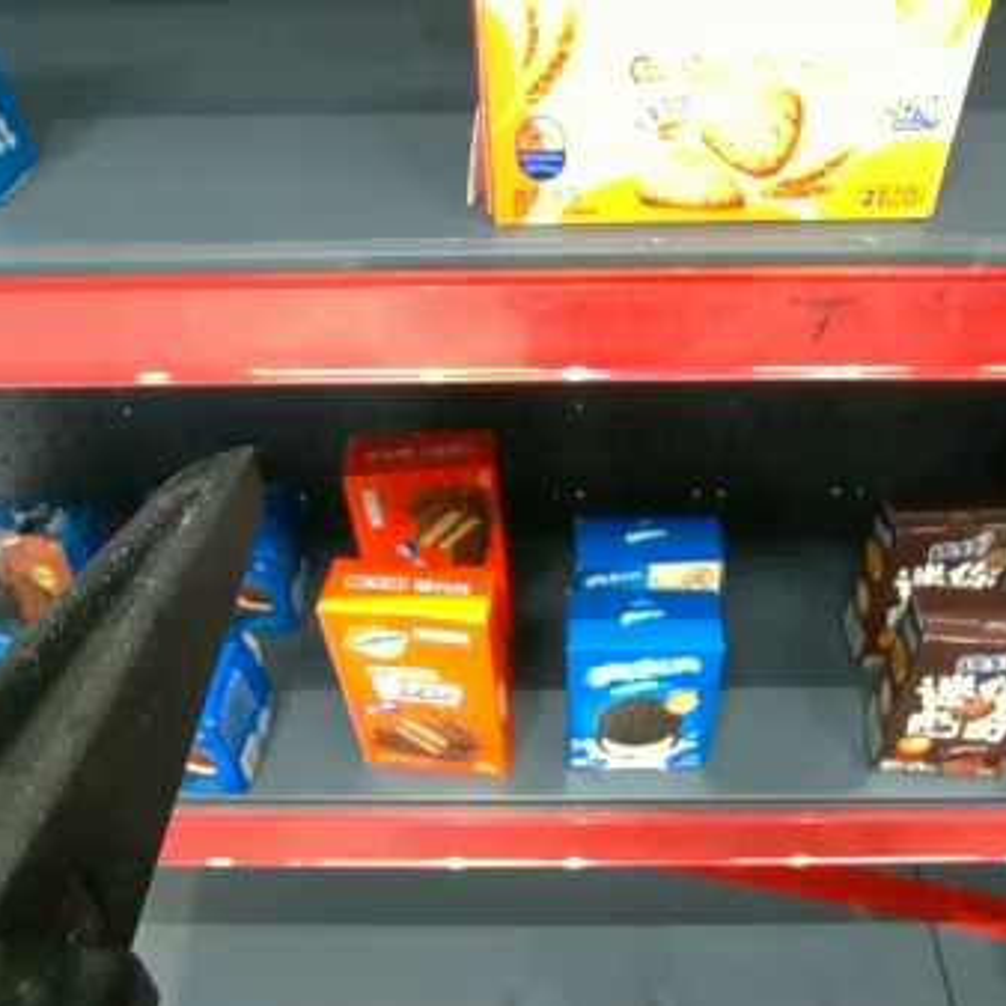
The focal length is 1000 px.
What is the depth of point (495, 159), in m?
0.36
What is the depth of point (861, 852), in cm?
68.6
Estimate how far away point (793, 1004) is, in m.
0.95
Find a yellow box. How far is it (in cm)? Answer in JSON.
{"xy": [677, 108], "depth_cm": 34.4}
